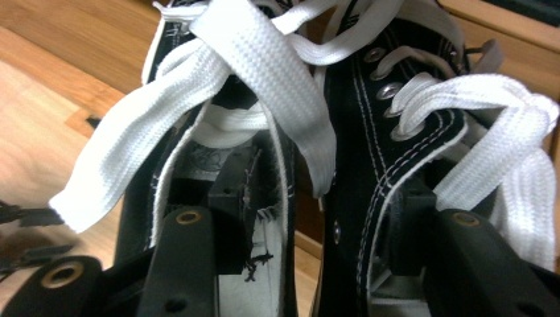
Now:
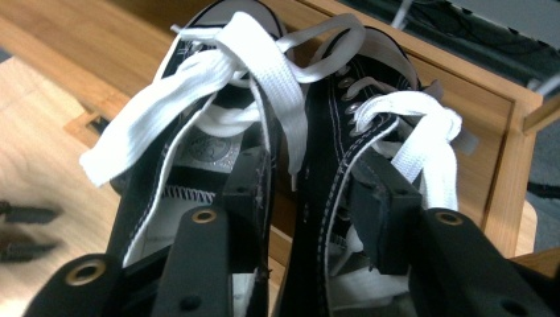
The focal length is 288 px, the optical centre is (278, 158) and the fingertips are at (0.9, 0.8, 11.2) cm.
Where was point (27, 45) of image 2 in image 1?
[1, 40]
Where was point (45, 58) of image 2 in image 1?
[22, 54]
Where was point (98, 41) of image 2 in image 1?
[80, 27]
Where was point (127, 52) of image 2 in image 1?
[113, 37]
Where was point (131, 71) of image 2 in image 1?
[121, 60]
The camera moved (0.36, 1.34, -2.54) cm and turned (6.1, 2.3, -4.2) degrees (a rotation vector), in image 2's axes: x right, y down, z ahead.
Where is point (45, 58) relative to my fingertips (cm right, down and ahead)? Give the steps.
Same point in image 1: (22, 54)
Lens distortion: small
Corrected for the turn = (22, 54) rotated by (-6.1, -2.3, 4.2) degrees = (18, 66)
Shift in x = 18 - 45 = -27 px
Pixels from centre = 18 - 278 = -260 px
Depth = (focal length · move right - pixels from centre · move ahead) / shift = (288 · 0.36 - (-260) · (-2.54)) / (-27) = (103.68 - 660.4) / (-27) = -556.72 / (-27) = 20.6 cm
Right of the camera ≈ -16.9 cm
Down from the camera ≈ -7.3 cm
From the fingertips = (right, down, depth) - fingertips = (-16.9, -7.3, 20.6) - (0.9, 0.8, 11.2) = (-17.8, -8.1, 9.4) cm
Would closing now pinch that exact spot? no
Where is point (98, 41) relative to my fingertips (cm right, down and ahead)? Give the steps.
Same point in image 1: (80, 27)
Lens distortion: small
Corrected for the turn = (80, 27) rotated by (-6.1, -2.3, 4.2) degrees = (81, 45)
Shift in x = 81 - 98 = -17 px
Pixels from centre = 81 - 278 = -197 px
Depth = (focal length · move right - pixels from centre · move ahead) / shift = (288 · 0.36 - (-197) · (-2.54)) / (-17) = (103.68 - 500.38) / (-17) = -396.7 / (-17) = 23.3 cm
Right of the camera ≈ -14.8 cm
Down from the camera ≈ -9.6 cm
From the fingertips = (right, down, depth) - fingertips = (-14.8, -9.6, 23.3) - (0.9, 0.8, 11.2) = (-15.7, -10.4, 12.1) cm
Would closing now pinch that exact spot? no
